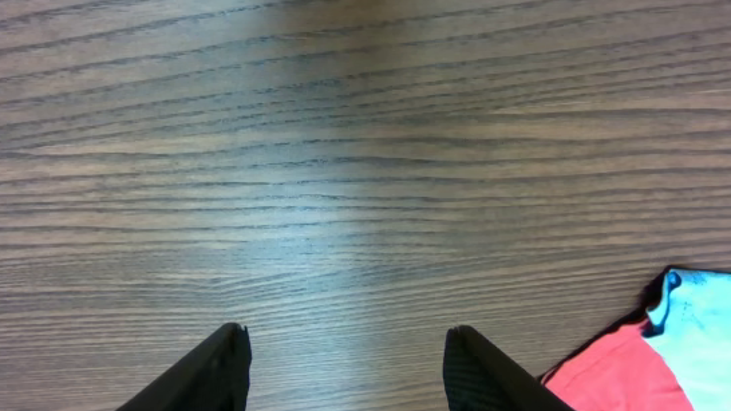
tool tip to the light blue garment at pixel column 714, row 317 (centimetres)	22
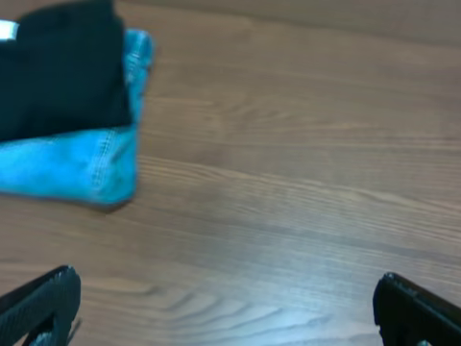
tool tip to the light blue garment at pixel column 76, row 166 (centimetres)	32
